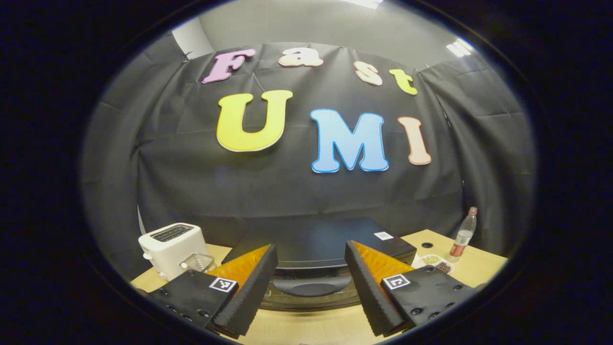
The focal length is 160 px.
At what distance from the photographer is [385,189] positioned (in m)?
0.633

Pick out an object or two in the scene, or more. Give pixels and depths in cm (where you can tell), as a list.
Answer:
- black electric oven [316,244]: 28.1 cm
- white toaster [170,249]
- clear cup [197,262]

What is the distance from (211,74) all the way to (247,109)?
1.586ft

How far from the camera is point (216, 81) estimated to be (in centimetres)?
59.8

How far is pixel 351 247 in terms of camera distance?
0.413 feet

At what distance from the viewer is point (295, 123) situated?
1.997 ft

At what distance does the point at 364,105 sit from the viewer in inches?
26.19

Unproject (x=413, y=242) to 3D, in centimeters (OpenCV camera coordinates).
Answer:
(45.4, 33.2, 48.1)

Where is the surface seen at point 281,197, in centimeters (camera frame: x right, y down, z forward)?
(-10.1, 10.3, 59.1)

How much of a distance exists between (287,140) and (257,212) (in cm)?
35.2

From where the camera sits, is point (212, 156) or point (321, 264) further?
point (212, 156)

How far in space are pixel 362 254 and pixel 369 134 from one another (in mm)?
646

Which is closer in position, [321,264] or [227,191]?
[321,264]

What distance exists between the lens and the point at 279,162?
587 millimetres

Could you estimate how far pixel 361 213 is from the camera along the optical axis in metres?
0.618

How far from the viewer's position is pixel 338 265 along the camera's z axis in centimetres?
19.6

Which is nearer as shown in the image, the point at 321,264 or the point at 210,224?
the point at 321,264

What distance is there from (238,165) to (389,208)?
0.695 metres
